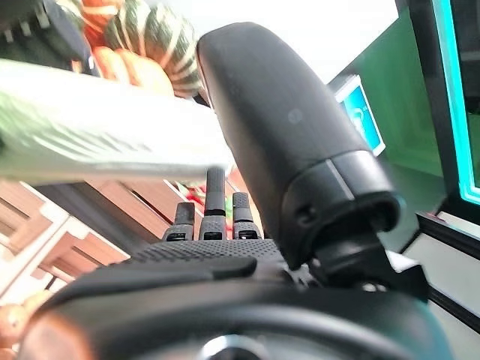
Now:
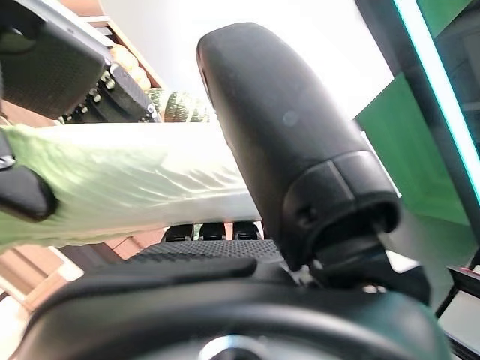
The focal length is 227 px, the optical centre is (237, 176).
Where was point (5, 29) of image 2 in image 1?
out of view
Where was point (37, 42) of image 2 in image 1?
out of view
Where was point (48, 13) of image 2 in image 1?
out of view
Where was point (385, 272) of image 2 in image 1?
on the gripper
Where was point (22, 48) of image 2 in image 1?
out of view
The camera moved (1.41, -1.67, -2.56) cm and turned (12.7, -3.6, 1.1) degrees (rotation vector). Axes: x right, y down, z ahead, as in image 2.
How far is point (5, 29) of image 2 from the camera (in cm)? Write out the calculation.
Match in image 1: out of view, so can't triangulate
Estimated depth ≈ 12.8 cm
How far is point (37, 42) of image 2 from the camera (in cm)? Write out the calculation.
Match in image 1: out of view, so can't triangulate
Estimated depth ≈ 13.6 cm
